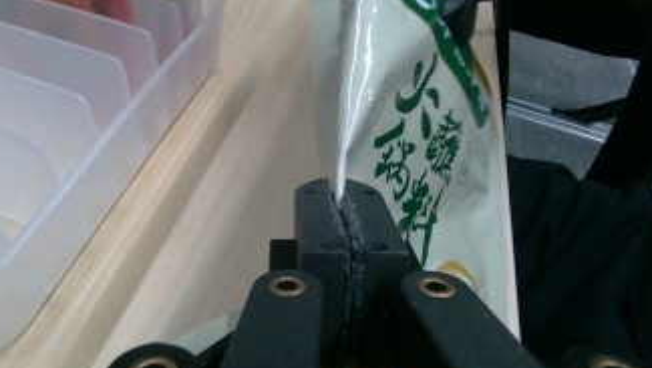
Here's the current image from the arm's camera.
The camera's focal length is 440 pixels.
Question: Does point (572,53) or point (3,188) sit farther from the camera? Format: JSON
Answer: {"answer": "point (572,53)"}

Question: Please compare point (618,206) and point (522,141) and say which is nearer to the camera. Format: JSON
Answer: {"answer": "point (618,206)"}

Question: Give me the range from the camera to point (210,55). I need it in mm. Format: JSON
Answer: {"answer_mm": 259}

Question: Tell me how far into the scene point (79,346) sits, measured from the camera. I need it in mm. Format: JSON
Answer: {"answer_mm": 160}

Question: Tell me how far into the scene point (35,312) sits, measured from the camera. I need it in mm. Format: JSON
Answer: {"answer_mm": 156}

